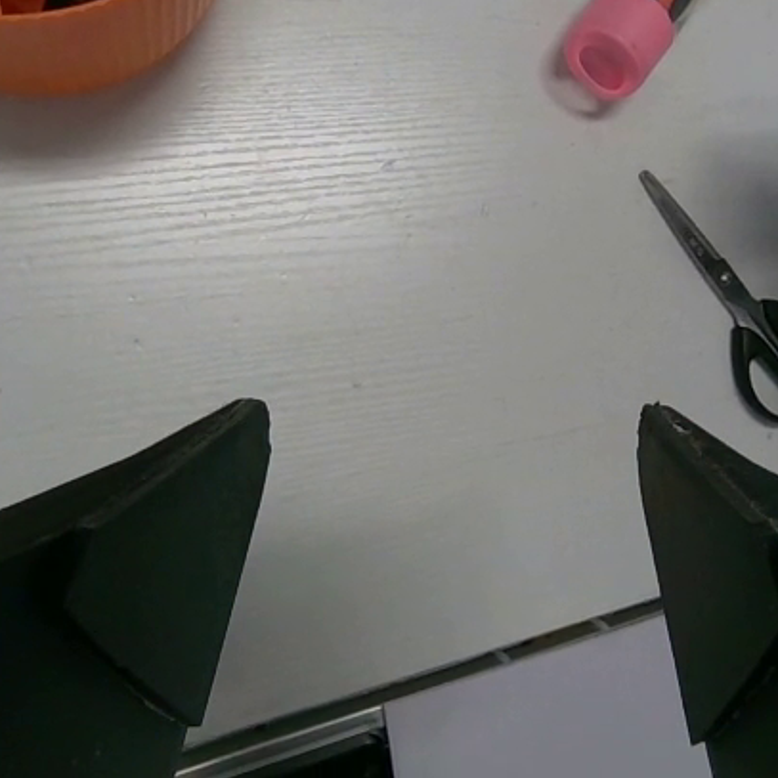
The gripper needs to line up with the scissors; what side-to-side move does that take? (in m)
Just about 0.16 m right.
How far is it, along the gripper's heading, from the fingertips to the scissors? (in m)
I'd say 0.17 m.
